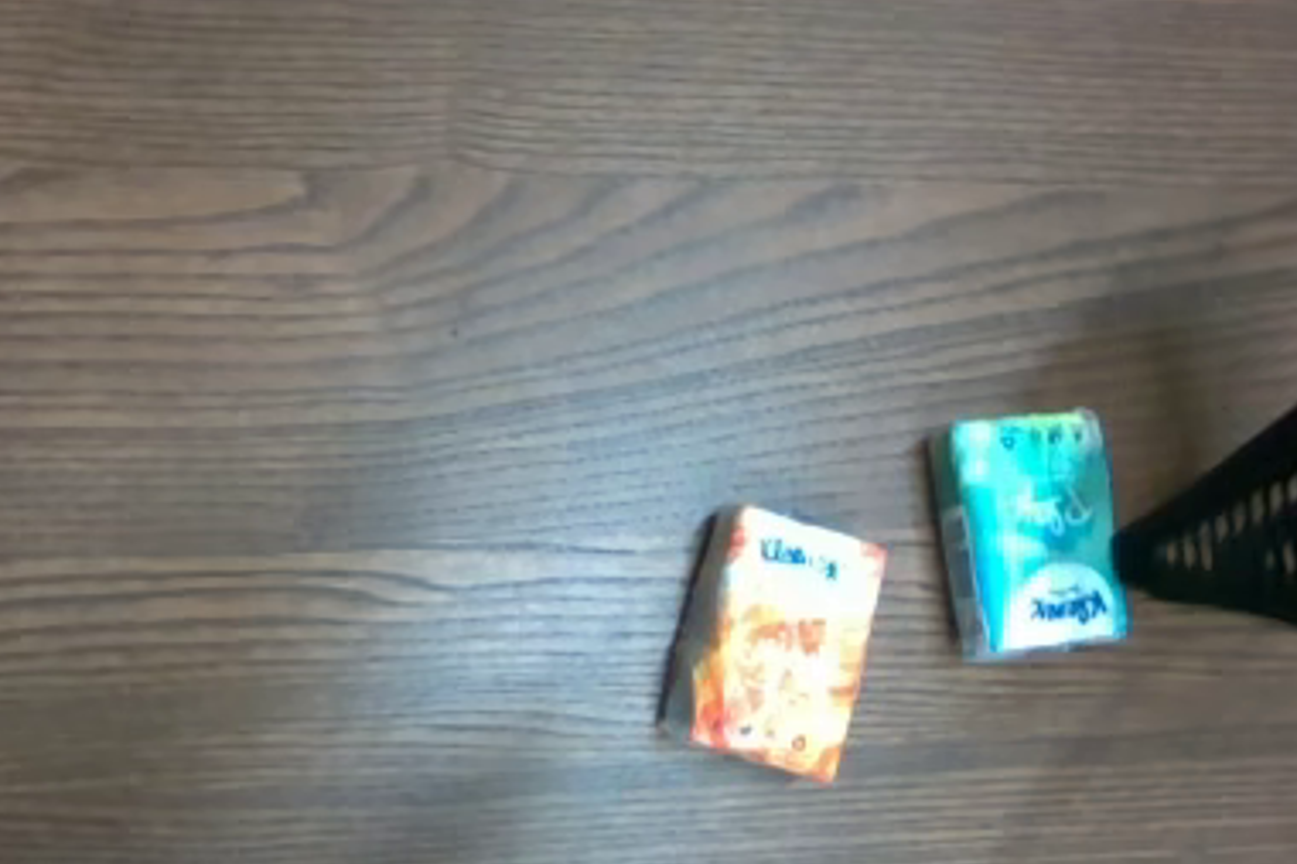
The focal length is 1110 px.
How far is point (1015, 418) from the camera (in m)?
0.352
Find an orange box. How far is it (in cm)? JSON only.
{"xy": [776, 633], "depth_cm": 33.5}
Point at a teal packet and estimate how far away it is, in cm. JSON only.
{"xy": [1018, 466], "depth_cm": 34.6}
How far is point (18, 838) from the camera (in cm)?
32.6
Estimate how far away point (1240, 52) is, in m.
0.406
